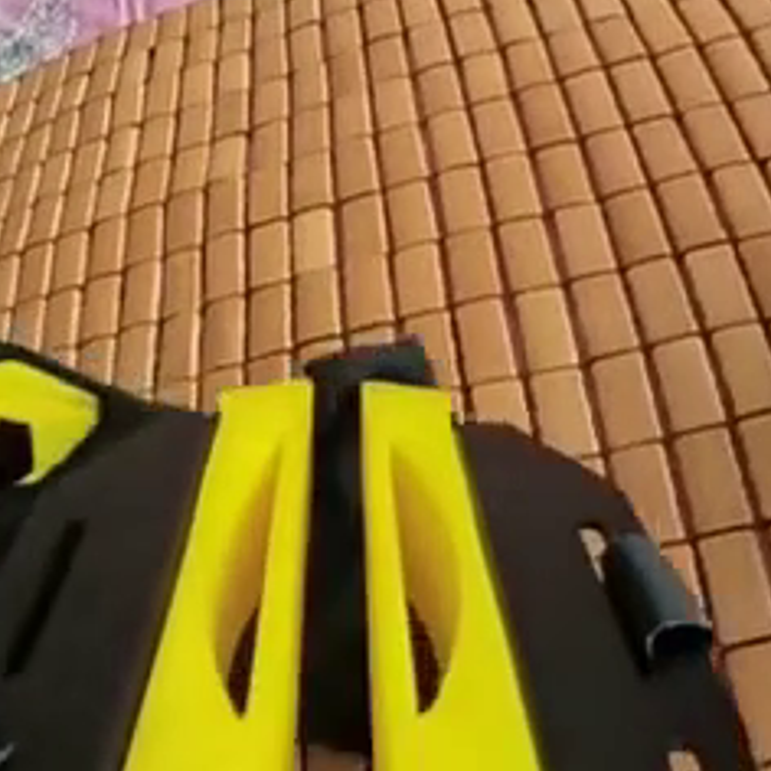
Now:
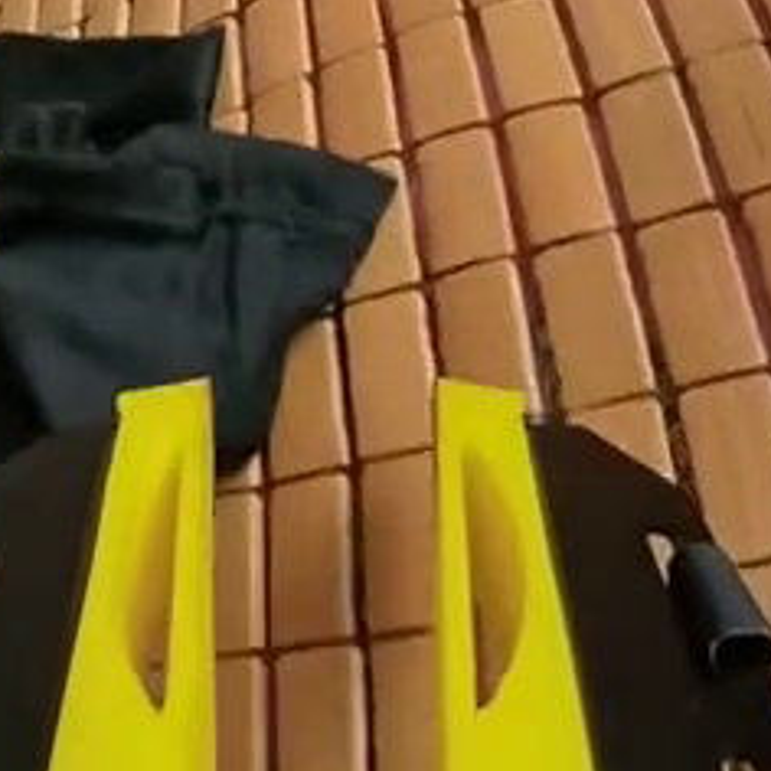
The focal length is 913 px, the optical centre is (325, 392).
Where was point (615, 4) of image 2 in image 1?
[566, 399]
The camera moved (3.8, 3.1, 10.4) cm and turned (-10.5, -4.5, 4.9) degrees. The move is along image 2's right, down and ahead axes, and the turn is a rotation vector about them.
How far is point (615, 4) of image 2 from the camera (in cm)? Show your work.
In image 1: (566, 399)
Lens distortion: too large to triangulate
Depth: about 20.6 cm
